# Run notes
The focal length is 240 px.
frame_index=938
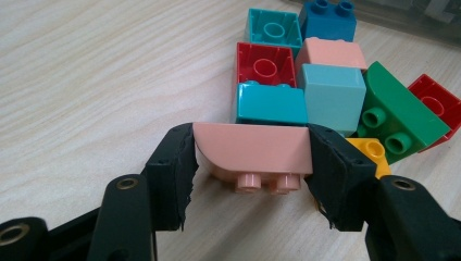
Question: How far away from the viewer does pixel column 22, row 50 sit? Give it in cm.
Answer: The z-distance from the camera to pixel column 22, row 50 is 14.5 centimetres.

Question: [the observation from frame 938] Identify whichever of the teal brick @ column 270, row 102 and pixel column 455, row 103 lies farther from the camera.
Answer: Between the teal brick @ column 270, row 102 and pixel column 455, row 103, the object deeper in the scene is pixel column 455, row 103.

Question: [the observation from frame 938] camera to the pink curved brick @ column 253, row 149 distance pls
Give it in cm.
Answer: The photo places the pink curved brick @ column 253, row 149 at a depth of 8.5 centimetres.

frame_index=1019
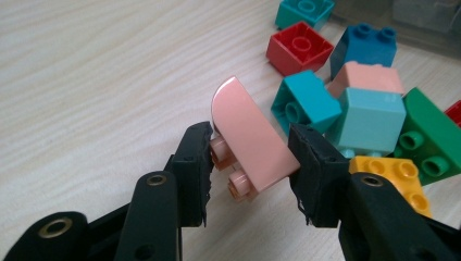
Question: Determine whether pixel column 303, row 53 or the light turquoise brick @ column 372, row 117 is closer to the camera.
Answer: Between pixel column 303, row 53 and the light turquoise brick @ column 372, row 117, the one more in the foreground is the light turquoise brick @ column 372, row 117.

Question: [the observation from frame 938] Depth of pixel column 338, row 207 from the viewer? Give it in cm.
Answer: The scene depth at pixel column 338, row 207 is 7.0 centimetres.

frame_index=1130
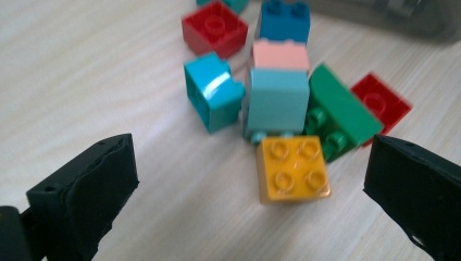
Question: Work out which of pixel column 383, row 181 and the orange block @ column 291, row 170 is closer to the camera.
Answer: Between pixel column 383, row 181 and the orange block @ column 291, row 170, the one more in the foreground is pixel column 383, row 181.

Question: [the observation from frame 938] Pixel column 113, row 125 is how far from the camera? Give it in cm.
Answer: The distance between the lens and pixel column 113, row 125 is 12.9 centimetres.

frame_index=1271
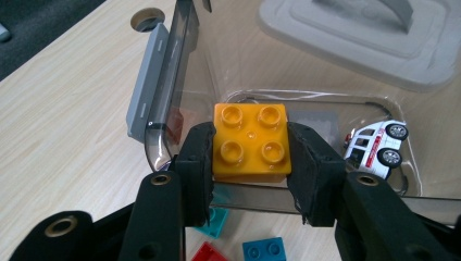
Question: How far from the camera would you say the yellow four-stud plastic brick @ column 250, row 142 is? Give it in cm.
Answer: The range from the camera to the yellow four-stud plastic brick @ column 250, row 142 is 9.8 centimetres.

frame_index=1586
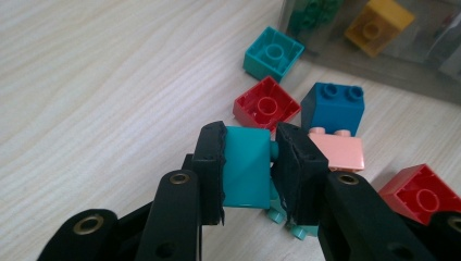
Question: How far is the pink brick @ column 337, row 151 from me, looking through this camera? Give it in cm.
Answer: The pink brick @ column 337, row 151 has a depth from the camera of 13.6 centimetres.

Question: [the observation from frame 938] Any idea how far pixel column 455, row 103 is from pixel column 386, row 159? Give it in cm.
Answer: The vector from pixel column 455, row 103 to pixel column 386, row 159 has a length of 5.5 centimetres.

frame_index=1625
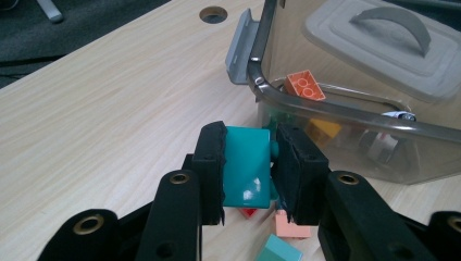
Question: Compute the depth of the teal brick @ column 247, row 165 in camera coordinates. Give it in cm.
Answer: The teal brick @ column 247, row 165 has a depth from the camera of 9.9 centimetres.

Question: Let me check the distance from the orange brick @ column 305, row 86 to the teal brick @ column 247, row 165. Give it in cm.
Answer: Going straight from the orange brick @ column 305, row 86 to the teal brick @ column 247, row 165 covers 23.4 centimetres.

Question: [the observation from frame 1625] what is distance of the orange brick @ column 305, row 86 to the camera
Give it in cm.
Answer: The distance from the camera to the orange brick @ column 305, row 86 is 30.3 centimetres.

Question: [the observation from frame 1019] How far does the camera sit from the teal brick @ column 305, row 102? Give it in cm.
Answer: The distance from the camera to the teal brick @ column 305, row 102 is 12.5 centimetres.

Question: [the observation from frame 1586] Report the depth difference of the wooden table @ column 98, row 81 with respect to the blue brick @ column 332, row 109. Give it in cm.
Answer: Measured from the camera, the wooden table @ column 98, row 81 sits behind the blue brick @ column 332, row 109 by 2.7 centimetres.

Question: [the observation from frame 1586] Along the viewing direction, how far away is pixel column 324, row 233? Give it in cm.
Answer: Pixel column 324, row 233 has a depth from the camera of 7.3 centimetres.

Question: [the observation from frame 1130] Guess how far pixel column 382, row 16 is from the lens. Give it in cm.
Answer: By my estimate, pixel column 382, row 16 is 19.5 centimetres from the camera.

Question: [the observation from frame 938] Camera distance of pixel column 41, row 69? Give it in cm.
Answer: From the lens, pixel column 41, row 69 is about 14.0 centimetres away.

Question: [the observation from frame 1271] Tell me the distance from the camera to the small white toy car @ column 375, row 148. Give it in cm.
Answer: The photo places the small white toy car @ column 375, row 148 at a depth of 19.5 centimetres.

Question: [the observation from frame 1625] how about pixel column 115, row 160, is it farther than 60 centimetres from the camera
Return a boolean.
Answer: False

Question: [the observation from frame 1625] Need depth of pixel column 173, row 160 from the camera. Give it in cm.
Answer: Looking through the camera, pixel column 173, row 160 is about 28.0 centimetres away.

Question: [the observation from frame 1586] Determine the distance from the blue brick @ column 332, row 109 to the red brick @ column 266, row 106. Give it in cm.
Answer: distance from the blue brick @ column 332, row 109 to the red brick @ column 266, row 106 is roughly 4.1 centimetres

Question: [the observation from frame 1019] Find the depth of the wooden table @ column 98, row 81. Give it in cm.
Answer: The photo places the wooden table @ column 98, row 81 at a depth of 16.2 centimetres.

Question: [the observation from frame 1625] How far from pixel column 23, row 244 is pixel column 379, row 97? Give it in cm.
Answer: Between pixel column 379, row 97 and pixel column 23, row 244, the distance is 45.6 centimetres.

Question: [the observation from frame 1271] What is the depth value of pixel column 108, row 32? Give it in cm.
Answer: The depth of pixel column 108, row 32 is 32.9 centimetres.

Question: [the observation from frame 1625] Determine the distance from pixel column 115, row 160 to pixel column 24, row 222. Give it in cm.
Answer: The vector from pixel column 115, row 160 to pixel column 24, row 222 has a length of 10.5 centimetres.

